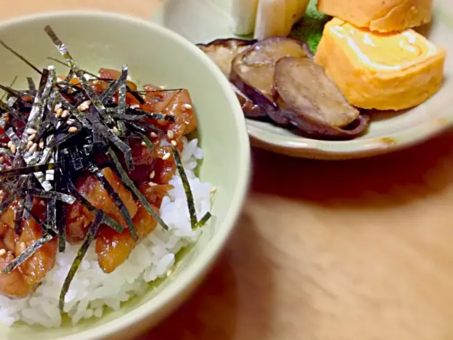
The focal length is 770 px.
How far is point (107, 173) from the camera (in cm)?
25.0
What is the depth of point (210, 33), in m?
0.356
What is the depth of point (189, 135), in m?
0.282
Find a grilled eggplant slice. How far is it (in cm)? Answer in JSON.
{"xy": [314, 100], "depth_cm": 30.8}
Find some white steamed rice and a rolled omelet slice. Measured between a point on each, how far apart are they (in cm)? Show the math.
White steamed rice: at (88, 273), depth ≈ 24.9 cm
Rolled omelet slice: at (380, 66), depth ≈ 30.7 cm
Gap across the image ≈ 13.3 cm
Depth gap = 30.7 − 24.9 = 5.8 cm
Distance = √(gap across the image² + depth gap²) = √(13.3² + 5.8²) = 14.5 cm
